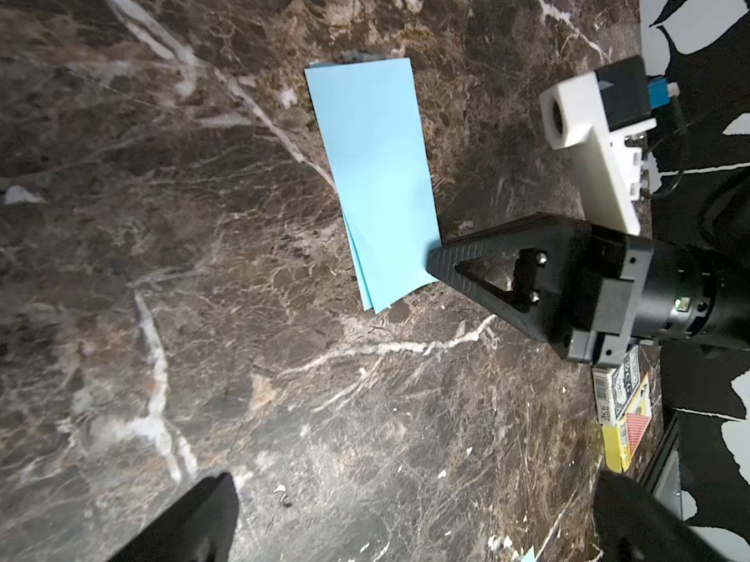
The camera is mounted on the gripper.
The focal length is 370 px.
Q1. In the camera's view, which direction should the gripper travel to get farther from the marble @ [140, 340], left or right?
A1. right

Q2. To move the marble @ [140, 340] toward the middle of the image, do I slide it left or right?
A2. right

